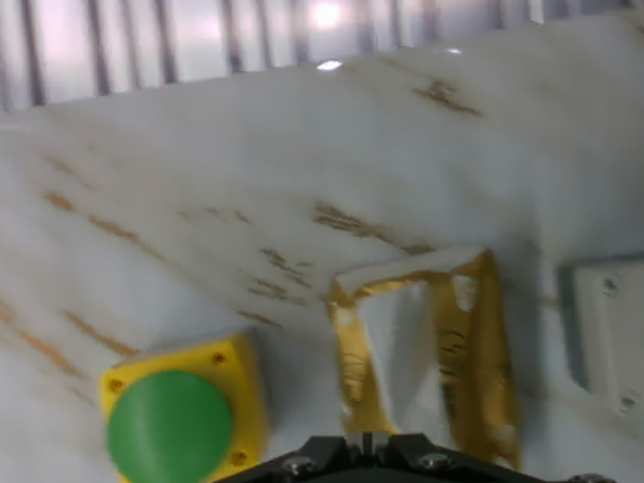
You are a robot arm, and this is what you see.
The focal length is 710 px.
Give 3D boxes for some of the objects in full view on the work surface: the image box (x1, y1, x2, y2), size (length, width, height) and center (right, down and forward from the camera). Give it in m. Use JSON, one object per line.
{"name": "yellow snack packet", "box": [327, 246, 521, 469], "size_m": [0.125, 0.096, 0.093], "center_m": [0.056, 0.070, 0.385]}

